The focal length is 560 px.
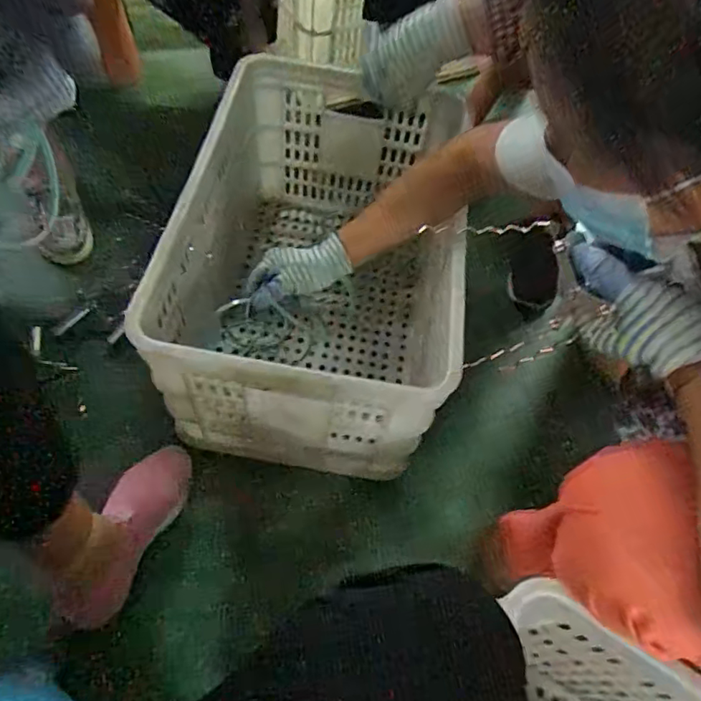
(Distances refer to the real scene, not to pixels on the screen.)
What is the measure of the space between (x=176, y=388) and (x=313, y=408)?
16.8cm

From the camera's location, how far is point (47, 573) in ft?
1.91

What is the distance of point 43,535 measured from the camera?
1.950ft

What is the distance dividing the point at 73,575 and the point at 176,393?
224 mm

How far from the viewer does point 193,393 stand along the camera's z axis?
0.68m

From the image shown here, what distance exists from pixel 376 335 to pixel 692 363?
64.0 centimetres

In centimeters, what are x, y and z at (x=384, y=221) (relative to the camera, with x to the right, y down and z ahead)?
(4.5, -17.3, 74.6)

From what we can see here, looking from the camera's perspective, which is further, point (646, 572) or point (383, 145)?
point (383, 145)

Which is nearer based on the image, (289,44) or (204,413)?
(204,413)

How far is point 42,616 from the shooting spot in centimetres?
57.3

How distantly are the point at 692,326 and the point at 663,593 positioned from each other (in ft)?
0.60

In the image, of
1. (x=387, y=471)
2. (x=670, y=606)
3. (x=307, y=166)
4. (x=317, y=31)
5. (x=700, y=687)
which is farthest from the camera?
(x=317, y=31)

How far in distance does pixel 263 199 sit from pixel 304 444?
56.6 centimetres

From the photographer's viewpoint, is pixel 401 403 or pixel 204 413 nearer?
pixel 401 403

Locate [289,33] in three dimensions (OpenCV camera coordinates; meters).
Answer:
(-0.143, -0.741, 1.306)

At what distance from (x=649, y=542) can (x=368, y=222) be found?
48.3cm

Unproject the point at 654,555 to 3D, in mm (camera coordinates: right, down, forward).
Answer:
(213, 144, 392)

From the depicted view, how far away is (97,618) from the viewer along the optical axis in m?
0.62

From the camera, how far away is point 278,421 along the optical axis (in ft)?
2.33

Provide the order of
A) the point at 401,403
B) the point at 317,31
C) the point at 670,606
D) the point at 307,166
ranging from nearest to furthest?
1. the point at 670,606
2. the point at 401,403
3. the point at 307,166
4. the point at 317,31

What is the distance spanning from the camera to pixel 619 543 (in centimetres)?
41.7

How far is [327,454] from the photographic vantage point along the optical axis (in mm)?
799

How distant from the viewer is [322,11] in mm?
1250
